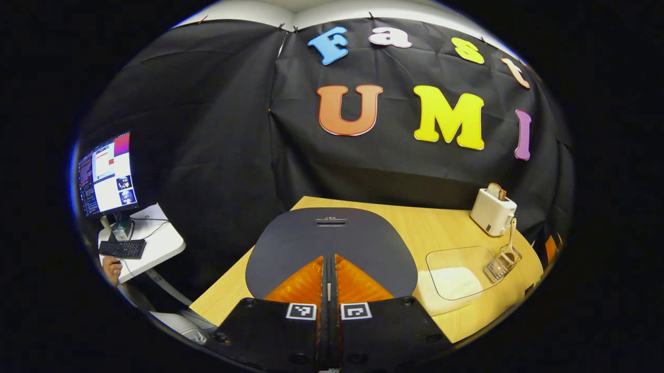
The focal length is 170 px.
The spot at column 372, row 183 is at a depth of 727 millimetres.
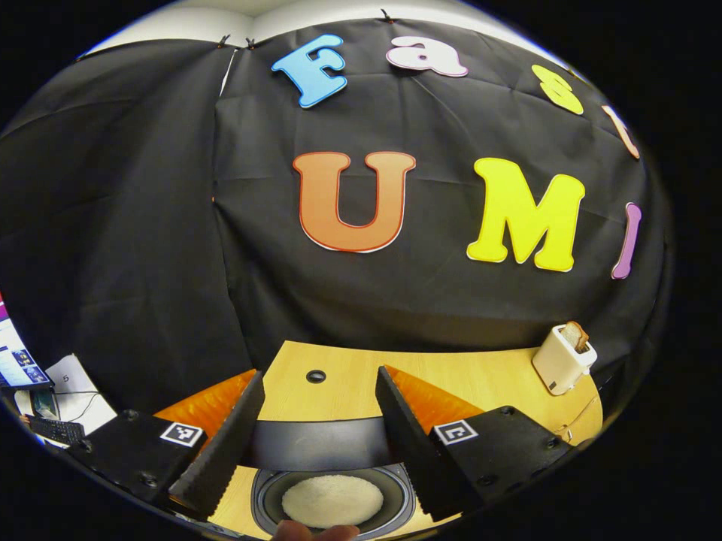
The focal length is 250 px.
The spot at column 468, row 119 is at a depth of 418 millimetres.
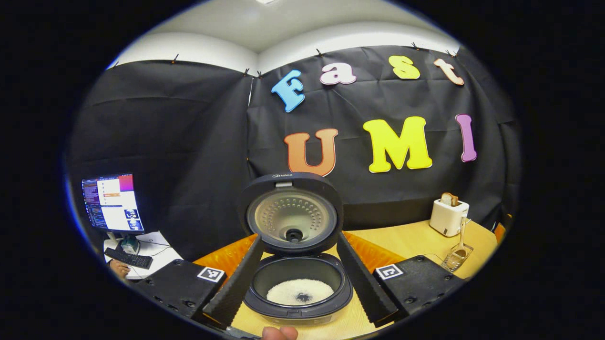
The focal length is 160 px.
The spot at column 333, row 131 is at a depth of 771 millimetres.
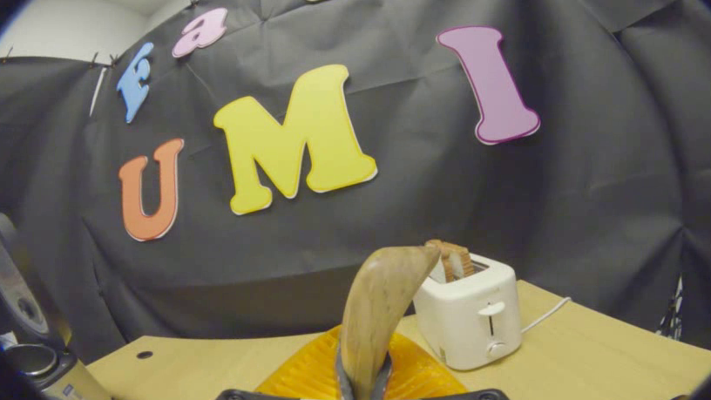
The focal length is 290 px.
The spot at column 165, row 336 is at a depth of 699 millimetres.
